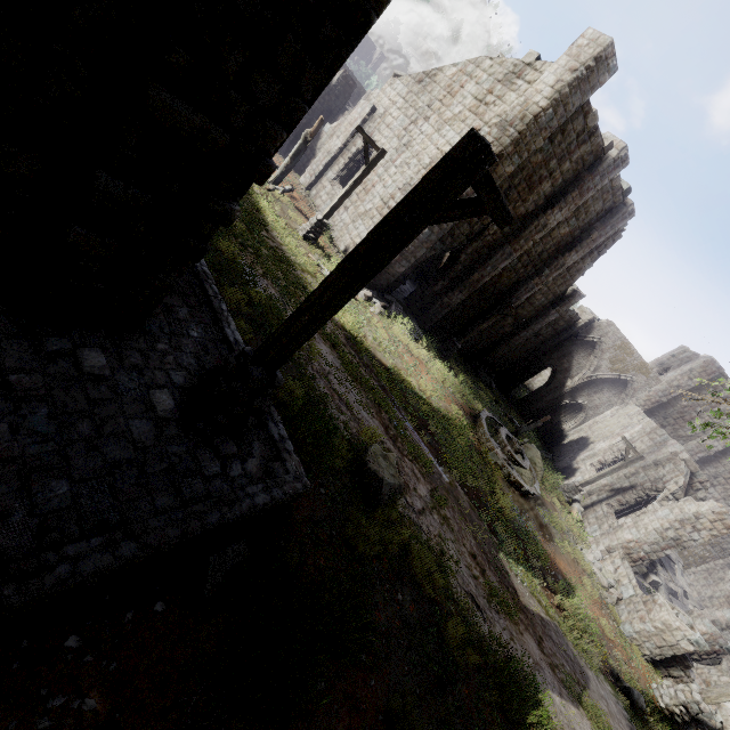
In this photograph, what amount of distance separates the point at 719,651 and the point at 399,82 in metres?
31.7

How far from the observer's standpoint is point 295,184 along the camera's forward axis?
21656mm

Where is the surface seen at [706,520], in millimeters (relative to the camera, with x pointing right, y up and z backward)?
(14931, -6805, -15953)

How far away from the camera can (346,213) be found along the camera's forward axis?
19844 mm

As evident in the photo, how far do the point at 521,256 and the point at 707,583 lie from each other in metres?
30.5

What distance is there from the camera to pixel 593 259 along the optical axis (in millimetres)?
22797

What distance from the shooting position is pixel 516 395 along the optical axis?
119ft

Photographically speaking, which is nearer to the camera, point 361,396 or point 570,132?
point 361,396

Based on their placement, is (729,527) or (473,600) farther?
(729,527)

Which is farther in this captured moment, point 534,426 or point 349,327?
point 534,426

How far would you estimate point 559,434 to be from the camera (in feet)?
105

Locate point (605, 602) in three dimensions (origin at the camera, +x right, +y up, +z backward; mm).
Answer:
(9369, -9280, -14242)

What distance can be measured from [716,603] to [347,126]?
41.7 m

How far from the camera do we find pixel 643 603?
14055 millimetres

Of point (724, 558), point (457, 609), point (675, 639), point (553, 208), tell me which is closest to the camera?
point (457, 609)

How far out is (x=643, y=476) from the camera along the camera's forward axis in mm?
20891

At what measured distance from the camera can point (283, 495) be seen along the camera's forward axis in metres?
5.31

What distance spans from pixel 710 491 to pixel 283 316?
36.5 metres

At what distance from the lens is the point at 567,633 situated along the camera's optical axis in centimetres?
1020

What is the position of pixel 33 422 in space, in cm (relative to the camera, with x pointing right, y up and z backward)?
(-337, -59, -371)

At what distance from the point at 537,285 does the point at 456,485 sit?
1585 cm

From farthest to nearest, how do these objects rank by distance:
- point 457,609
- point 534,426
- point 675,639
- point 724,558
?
1. point 724,558
2. point 534,426
3. point 675,639
4. point 457,609

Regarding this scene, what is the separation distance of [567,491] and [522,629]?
14.4 m
